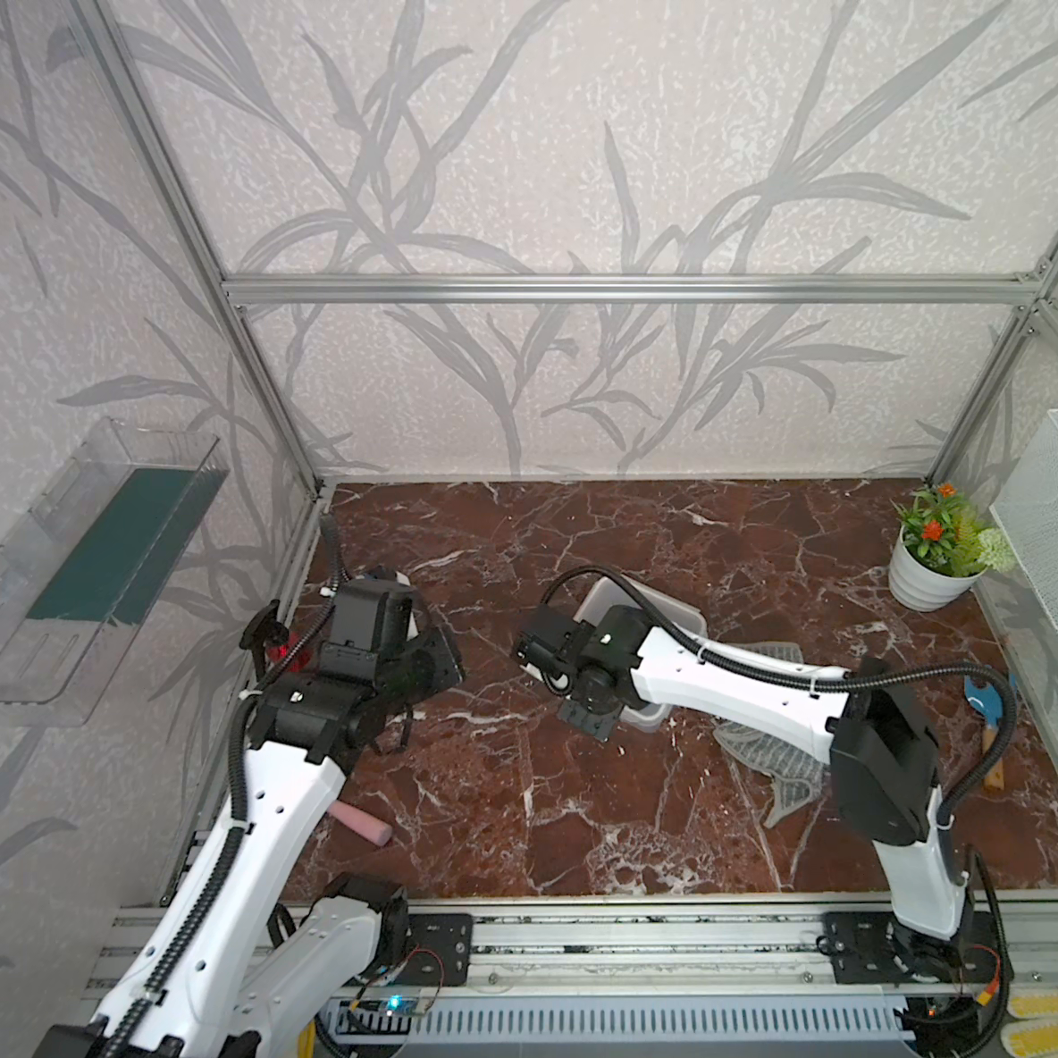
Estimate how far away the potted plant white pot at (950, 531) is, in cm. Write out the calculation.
Opposite edges: (912, 490), (987, 572)
Real size ≈ 15.6 cm
Size in pixels = √((987 − 912)² + (572 − 490)²) = 111 px
Focal length ≈ 660 px
Distance from the camera = focal length × real size ÷ size in pixels = 660 × 15.6 ÷ 111 = 92.8 cm
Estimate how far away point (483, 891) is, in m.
0.793
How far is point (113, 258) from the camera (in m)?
0.778
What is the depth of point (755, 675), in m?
0.535
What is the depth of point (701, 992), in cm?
72.9
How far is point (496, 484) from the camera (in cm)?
122.0
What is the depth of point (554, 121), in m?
0.815
